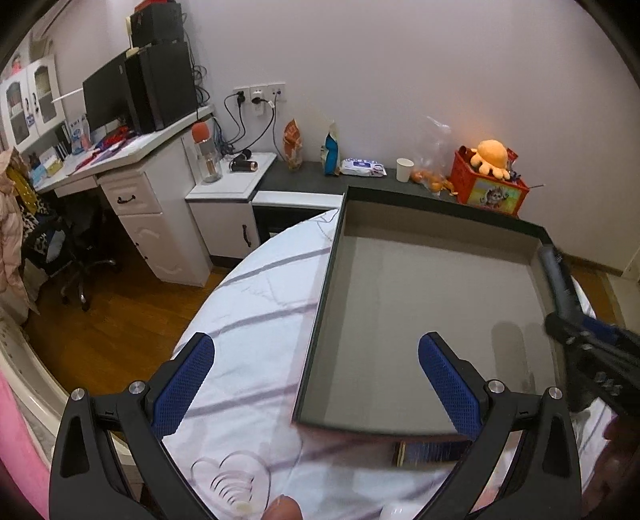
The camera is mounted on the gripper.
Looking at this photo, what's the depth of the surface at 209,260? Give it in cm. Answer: Depth: 116.1 centimeters.
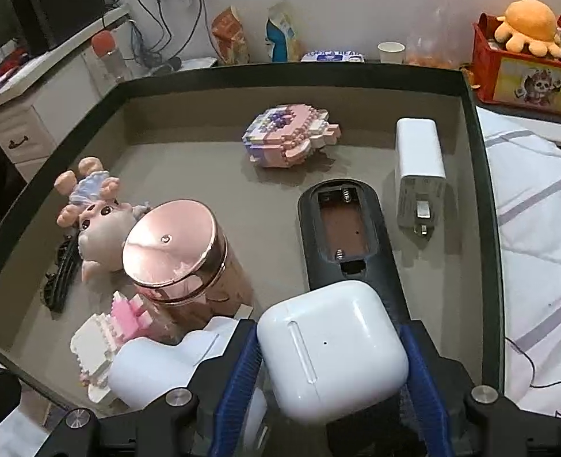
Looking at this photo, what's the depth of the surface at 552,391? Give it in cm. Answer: Depth: 11.2 centimeters.
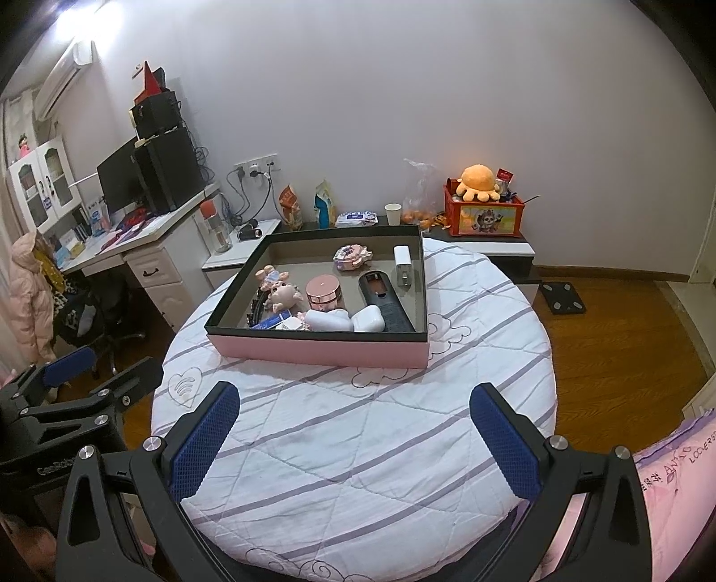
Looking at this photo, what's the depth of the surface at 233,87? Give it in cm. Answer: Depth: 89.0 centimeters.
